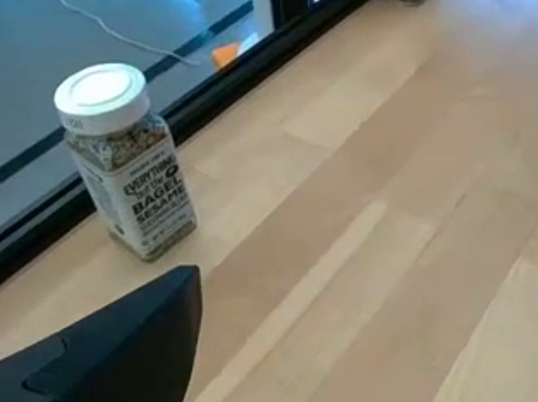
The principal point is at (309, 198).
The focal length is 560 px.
[request] Write the position of the white-lidded jar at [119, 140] relative to the camera as x, y, z, in centimetres, using the axes x right, y down, z forward.
[reply] -9.5, -2.9, 27.8
[request] Tell me the coordinates of the white lid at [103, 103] in the camera's frame of reference, where the axes are x right, y down, z forward, in centimetres.
[reply] -9.9, -4.5, 26.6
